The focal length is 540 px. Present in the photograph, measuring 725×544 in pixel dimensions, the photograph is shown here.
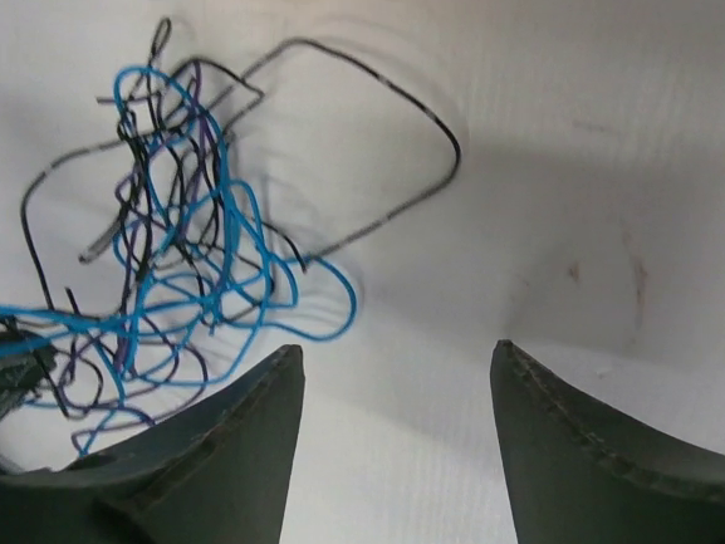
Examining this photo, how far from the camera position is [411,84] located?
15.1cm

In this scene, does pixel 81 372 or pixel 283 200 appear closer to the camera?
pixel 283 200

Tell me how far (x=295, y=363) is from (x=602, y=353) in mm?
82

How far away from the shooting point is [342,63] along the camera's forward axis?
0.161 metres

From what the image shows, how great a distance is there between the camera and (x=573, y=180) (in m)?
0.135

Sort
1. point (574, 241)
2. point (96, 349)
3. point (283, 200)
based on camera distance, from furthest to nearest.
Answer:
point (96, 349)
point (283, 200)
point (574, 241)

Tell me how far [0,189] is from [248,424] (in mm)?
257

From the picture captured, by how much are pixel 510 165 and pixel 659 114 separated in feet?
0.121

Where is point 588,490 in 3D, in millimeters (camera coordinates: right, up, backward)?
(31, -30, -71)

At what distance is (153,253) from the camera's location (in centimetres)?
23.1

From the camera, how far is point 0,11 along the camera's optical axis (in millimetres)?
241

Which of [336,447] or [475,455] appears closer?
[475,455]

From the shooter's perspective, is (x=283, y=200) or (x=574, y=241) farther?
(x=283, y=200)

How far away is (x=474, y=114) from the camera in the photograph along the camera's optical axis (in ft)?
0.473

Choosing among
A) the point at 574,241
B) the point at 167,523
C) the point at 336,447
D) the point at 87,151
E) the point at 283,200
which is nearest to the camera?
the point at 167,523

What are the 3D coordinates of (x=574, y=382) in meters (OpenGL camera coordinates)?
(0.060, -0.031, -0.149)

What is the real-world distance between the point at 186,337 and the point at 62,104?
11.0 cm

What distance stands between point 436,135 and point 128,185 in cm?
13.9

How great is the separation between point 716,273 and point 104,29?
0.219 metres

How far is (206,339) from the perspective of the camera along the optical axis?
0.756ft

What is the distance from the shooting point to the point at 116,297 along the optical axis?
0.843ft

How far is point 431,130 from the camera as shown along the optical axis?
0.498 ft

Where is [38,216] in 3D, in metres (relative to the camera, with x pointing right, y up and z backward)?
(-0.155, 0.026, -0.272)
